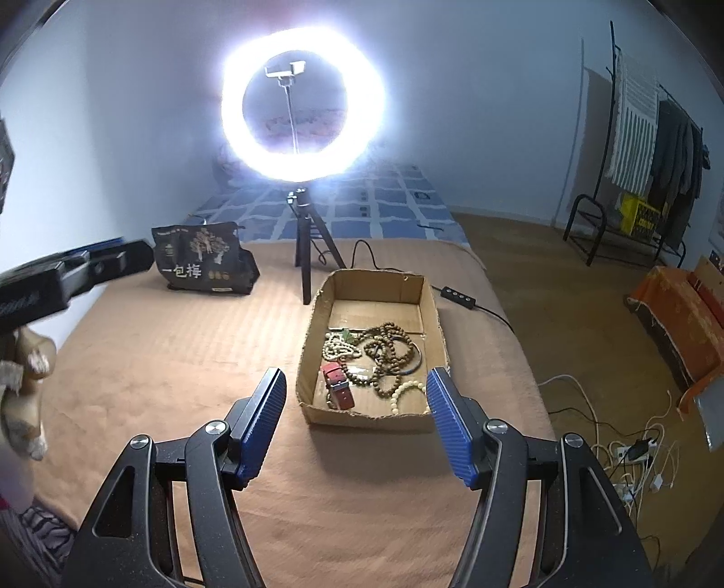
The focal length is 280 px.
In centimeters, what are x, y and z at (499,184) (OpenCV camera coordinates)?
(95.8, -77.5, 157.0)

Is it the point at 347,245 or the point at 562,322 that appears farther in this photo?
the point at 562,322

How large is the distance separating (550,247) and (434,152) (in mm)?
938

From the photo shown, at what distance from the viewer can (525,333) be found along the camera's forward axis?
35.14 inches

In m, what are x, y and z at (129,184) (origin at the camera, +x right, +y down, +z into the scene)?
(-0.698, -0.358, 0.587)

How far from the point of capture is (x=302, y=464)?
28.1 cm

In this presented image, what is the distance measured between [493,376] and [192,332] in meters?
0.511

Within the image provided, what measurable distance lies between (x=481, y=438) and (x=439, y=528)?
256 mm

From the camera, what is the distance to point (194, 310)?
48.5cm

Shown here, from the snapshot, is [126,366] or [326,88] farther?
[326,88]

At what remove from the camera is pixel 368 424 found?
29.1cm

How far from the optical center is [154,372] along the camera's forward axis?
0.364 metres

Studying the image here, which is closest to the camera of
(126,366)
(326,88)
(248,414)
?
(248,414)

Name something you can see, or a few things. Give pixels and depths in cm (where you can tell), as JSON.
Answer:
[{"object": "pale bead bracelet", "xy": [407, 391]}, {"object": "black tripod", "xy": [308, 253], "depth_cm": 48.9}, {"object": "power strip", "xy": [634, 452]}, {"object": "cream bead string", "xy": [337, 348]}, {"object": "red watch strap", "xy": [337, 385], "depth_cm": 29.9}, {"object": "dark printed bag", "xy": [204, 263], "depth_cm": 49.7}]

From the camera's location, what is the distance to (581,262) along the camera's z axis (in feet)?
4.212

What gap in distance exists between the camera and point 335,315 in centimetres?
46.7

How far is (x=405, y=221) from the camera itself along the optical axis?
81.6cm

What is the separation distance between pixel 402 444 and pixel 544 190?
200.8cm
